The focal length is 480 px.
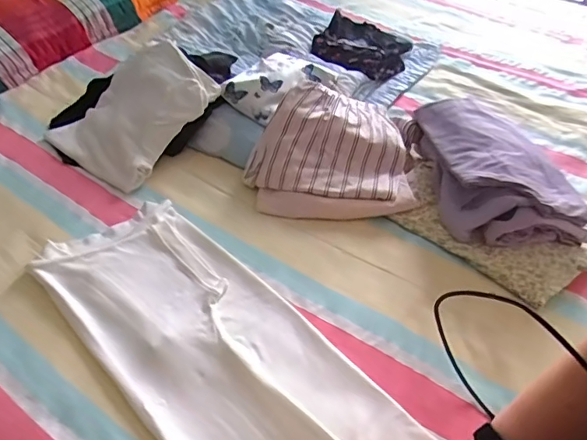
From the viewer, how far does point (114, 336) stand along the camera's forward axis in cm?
56.6

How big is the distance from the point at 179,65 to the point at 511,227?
59.2 cm

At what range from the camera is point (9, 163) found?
0.777 m

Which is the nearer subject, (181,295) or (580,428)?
(580,428)

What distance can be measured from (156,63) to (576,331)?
2.507ft

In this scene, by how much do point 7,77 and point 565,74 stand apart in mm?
1203

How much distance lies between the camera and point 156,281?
62.4 cm

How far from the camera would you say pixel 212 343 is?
1.825 feet

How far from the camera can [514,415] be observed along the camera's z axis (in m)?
0.401

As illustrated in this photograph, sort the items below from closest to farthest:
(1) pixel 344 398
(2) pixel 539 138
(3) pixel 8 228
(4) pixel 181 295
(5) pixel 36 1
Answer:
(1) pixel 344 398 → (4) pixel 181 295 → (3) pixel 8 228 → (2) pixel 539 138 → (5) pixel 36 1

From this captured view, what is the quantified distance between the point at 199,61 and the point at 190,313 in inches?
18.58

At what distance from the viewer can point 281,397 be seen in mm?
502

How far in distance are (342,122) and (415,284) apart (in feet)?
0.961

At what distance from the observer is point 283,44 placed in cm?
101.0

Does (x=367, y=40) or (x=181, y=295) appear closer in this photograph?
(x=181, y=295)

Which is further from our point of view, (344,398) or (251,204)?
(251,204)

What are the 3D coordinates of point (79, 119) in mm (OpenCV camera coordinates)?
(-379, -179, 849)

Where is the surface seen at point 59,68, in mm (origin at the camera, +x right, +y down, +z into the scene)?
(-491, -320, 1005)

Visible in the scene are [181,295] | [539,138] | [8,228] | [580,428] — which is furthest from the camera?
[539,138]

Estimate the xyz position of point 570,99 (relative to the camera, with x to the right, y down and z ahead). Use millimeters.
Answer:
(604, -264, 1046)

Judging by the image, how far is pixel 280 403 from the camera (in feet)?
1.640

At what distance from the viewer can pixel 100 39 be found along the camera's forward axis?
3.593 feet

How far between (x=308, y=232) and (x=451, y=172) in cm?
22.6
